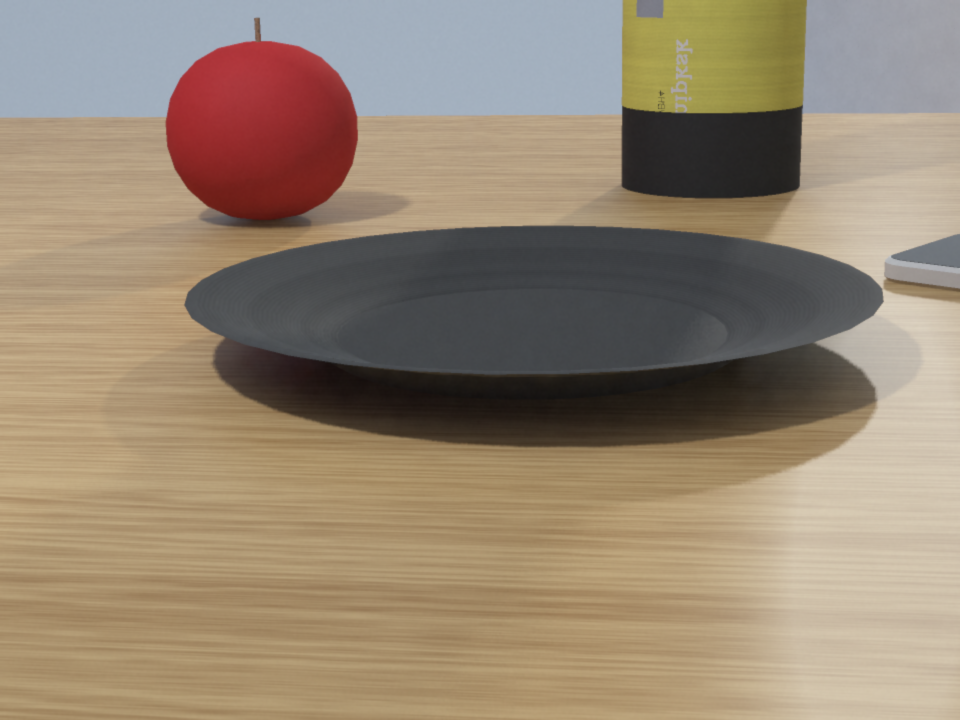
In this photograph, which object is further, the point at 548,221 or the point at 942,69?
the point at 942,69

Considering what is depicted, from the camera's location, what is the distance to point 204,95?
0.645 meters

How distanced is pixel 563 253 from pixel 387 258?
0.061 m

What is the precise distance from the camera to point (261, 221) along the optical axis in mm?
681

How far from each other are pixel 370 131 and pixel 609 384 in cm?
65.8

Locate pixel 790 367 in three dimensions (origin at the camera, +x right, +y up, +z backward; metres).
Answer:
(0.087, -0.002, -0.429)

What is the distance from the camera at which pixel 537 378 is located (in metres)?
0.385

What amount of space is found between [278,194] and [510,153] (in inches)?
10.66

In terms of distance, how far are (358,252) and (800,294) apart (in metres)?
0.152

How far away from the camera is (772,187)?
72.9 centimetres

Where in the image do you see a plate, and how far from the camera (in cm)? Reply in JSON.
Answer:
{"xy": [534, 307], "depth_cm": 48.9}

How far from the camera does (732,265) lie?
1.650 feet

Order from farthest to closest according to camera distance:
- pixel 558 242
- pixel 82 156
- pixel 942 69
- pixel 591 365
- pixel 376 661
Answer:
pixel 942 69
pixel 82 156
pixel 558 242
pixel 591 365
pixel 376 661

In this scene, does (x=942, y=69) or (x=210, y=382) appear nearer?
(x=210, y=382)

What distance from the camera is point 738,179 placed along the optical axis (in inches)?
28.39

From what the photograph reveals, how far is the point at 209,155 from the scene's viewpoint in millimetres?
646

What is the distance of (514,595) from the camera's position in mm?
280

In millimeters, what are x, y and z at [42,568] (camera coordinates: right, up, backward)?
(-84, -40, -296)
